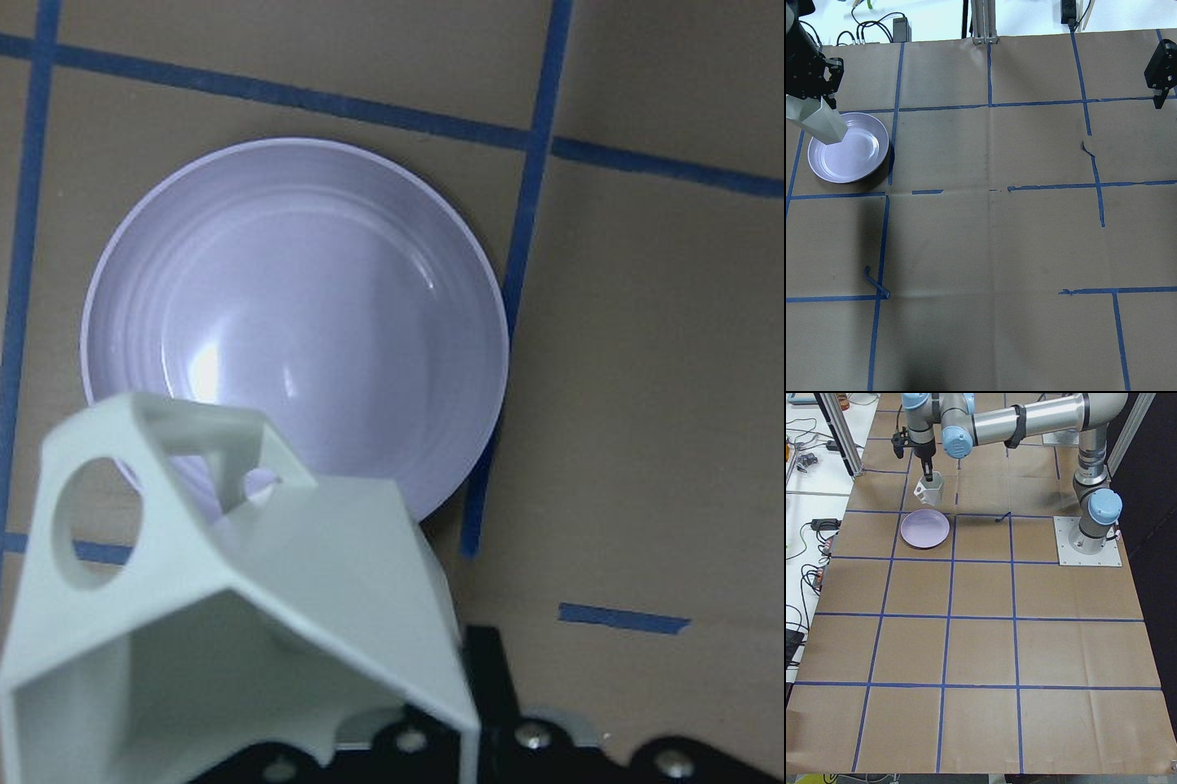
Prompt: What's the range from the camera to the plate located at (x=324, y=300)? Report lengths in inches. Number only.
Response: 14.4

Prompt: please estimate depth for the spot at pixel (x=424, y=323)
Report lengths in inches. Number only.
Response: 14.5

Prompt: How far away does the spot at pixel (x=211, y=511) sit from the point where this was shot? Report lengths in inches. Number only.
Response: 10.5

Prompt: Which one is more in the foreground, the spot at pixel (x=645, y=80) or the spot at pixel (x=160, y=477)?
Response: spot at pixel (x=160, y=477)

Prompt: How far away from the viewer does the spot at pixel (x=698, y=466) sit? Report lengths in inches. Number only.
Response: 15.5

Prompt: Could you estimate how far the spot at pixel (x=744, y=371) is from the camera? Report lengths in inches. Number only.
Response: 15.2

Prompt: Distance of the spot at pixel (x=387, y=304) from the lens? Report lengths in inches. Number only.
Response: 14.4

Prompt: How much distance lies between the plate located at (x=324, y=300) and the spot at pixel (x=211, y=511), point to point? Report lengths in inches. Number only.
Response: 5.3

